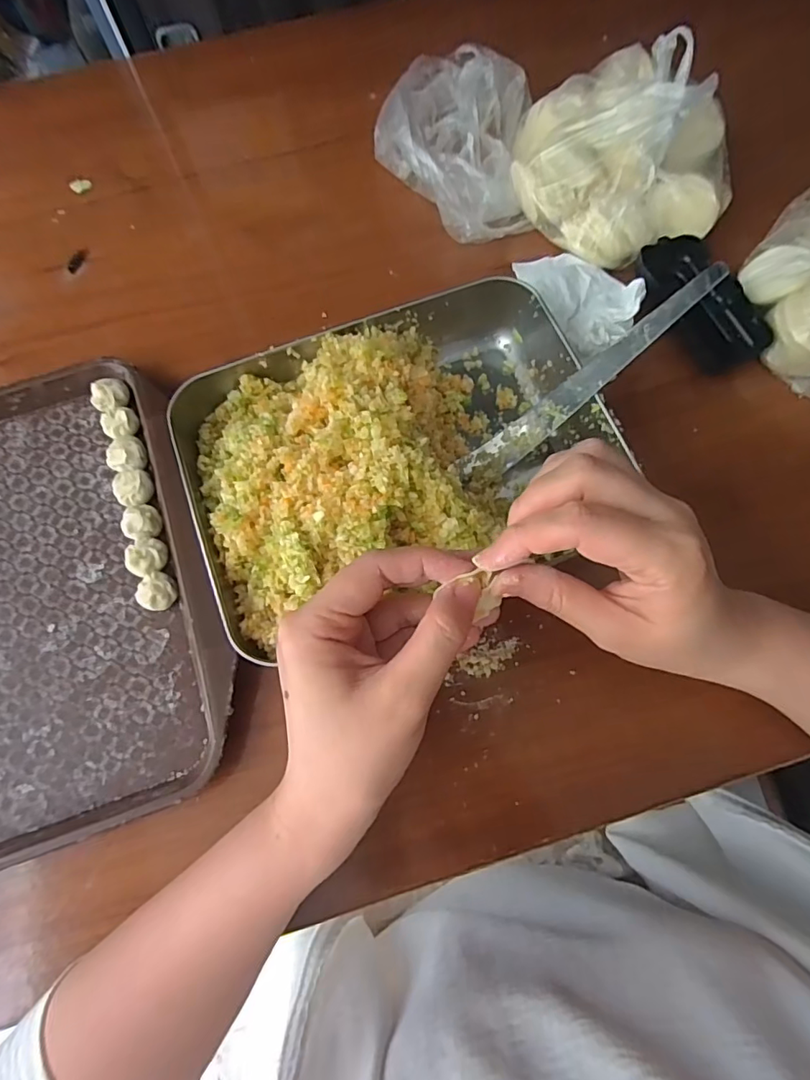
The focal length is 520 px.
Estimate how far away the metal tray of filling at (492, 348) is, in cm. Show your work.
Edge pixels: (200, 552), (566, 342)
Physical size ≈ 26.3 cm
Size in pixels = √((566 - 200)² + (552 - 342)²) = 422 px
Depth = focal length · physical size / size in pixels = 520 · 26.3 / 422 = 32.4 cm
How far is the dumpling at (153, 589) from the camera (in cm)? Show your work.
Edge pixels: (134, 594), (178, 594)
Physical size ≈ 2.7 cm
Size in pixels = 178 - 134 = 44 px
Depth = focal length · physical size / size in pixels = 520 · 2.7 / 44 = 31.9 cm
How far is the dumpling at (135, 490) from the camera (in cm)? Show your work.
Edge pixels: (112, 488), (154, 488)
Physical size ≈ 2.8 cm
Size in pixels = 154 - 112 = 42 px
Depth = focal length · physical size / size in pixels = 520 · 2.8 / 42 = 34.7 cm
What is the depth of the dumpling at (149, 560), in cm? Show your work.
Edge pixels: (124, 558), (168, 558)
Physical size ≈ 2.8 cm
Size in pixels = 168 - 124 = 44 px
Depth = focal length · physical size / size in pixels = 520 · 2.8 / 44 = 33.1 cm
